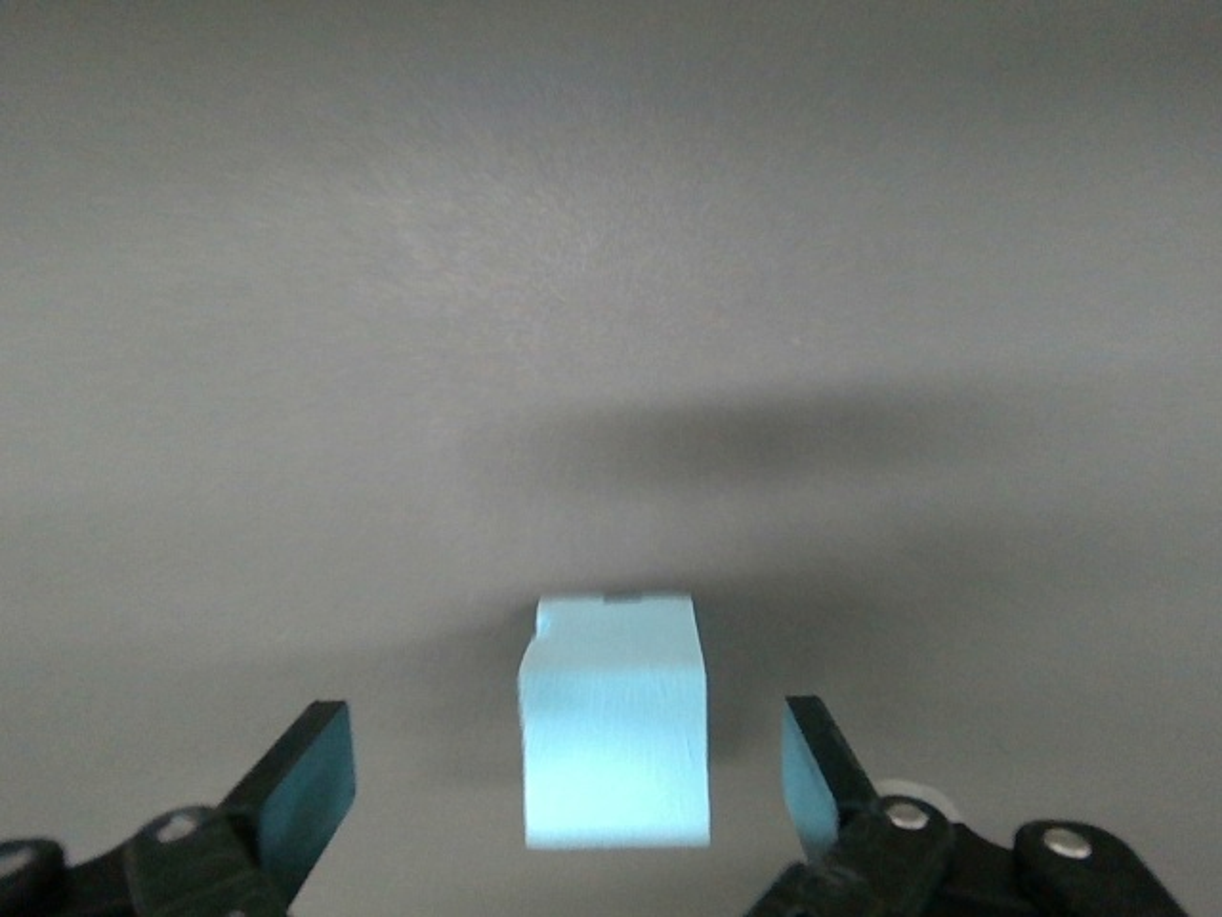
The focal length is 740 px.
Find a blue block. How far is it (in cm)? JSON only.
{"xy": [615, 723], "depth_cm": 22.6}
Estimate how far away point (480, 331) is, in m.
0.265
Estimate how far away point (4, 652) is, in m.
0.285
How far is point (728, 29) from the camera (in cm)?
24.8
